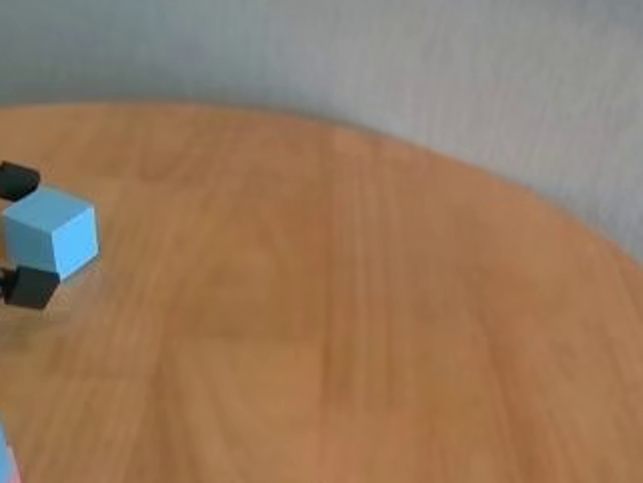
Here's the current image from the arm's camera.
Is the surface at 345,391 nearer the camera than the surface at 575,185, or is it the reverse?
The surface at 345,391.

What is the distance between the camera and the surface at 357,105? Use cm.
Roughly 58.2 centimetres.

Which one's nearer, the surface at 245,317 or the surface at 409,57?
That's the surface at 245,317.

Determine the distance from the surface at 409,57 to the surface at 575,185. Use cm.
Roughly 14.2 centimetres in a straight line.

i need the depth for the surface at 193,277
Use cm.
I'd estimate 42.1 centimetres.

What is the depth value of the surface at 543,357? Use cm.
Somewhere near 39.1 centimetres.

